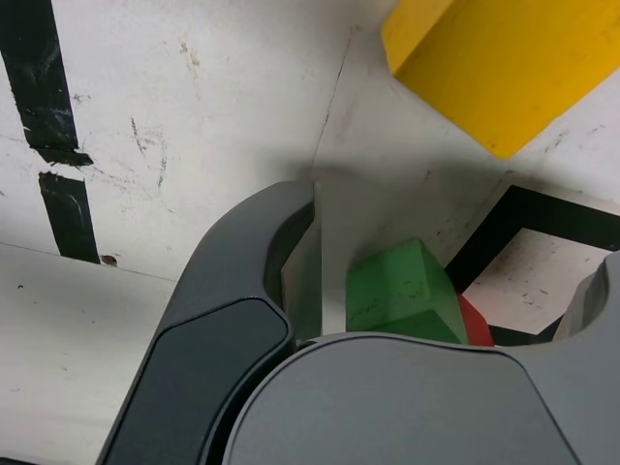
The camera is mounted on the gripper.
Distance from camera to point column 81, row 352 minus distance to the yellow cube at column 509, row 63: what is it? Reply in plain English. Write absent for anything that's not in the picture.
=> Measured from the camera, point column 81, row 352 sits behind the yellow cube at column 509, row 63 by 7.2 inches.
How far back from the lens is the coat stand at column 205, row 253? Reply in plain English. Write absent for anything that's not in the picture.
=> absent
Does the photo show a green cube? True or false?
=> true
